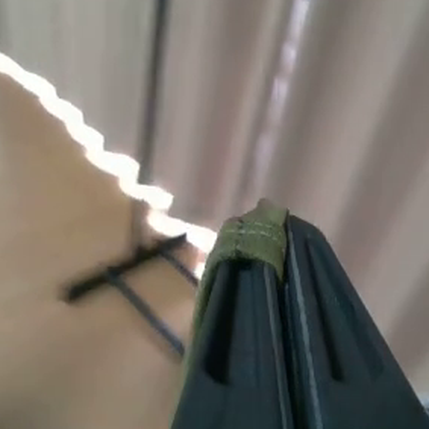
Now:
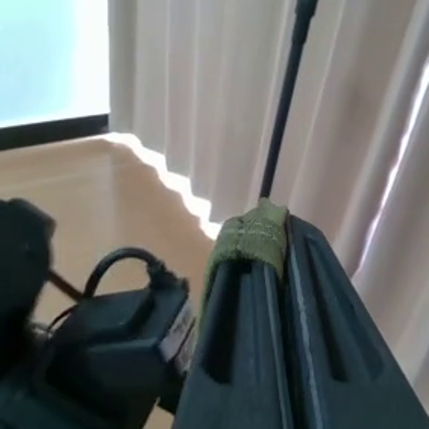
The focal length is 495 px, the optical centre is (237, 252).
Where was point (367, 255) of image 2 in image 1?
[263, 172]
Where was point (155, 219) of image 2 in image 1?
[43, 150]
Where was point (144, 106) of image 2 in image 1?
[16, 23]
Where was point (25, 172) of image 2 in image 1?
out of view
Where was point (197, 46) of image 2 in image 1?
out of view
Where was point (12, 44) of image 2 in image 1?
out of view
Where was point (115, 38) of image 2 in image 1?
out of view
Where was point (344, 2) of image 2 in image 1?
out of view
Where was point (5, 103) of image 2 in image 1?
out of view
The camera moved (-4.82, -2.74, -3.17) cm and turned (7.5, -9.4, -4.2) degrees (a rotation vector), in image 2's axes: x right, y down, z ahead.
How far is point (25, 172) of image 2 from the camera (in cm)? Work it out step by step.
In image 1: out of view, so can't triangulate
Depth by eye ≈ 175.1 cm
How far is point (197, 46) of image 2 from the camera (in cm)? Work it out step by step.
In image 1: out of view, so can't triangulate
Depth by eye ≈ 125.3 cm
